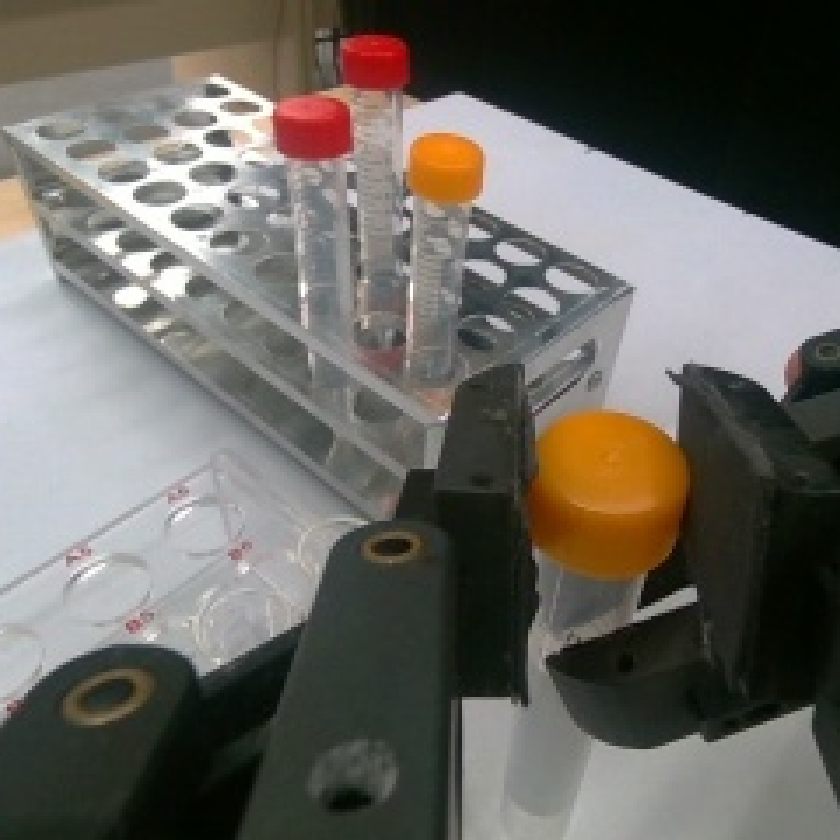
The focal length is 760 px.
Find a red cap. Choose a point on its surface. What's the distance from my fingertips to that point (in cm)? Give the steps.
Where the fingertips would meet: at (593, 433), depth: about 11.2 cm
Red cap: at (309, 117), depth: about 19.9 cm
Forward = object depth - fingertip depth = 19.9 - 11.2 = 8.7 cm
Right of the fingertips: about -6.7 cm
Down from the fingertips: about -8.2 cm
Total distance = sqrt(forward^2 + right^2 + down^2) = sqrt(8.7^2 + (-6.7)^2 + (-8.2)^2) = 13.7 cm
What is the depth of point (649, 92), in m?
1.110
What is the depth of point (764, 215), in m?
1.082
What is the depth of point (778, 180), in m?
1.040
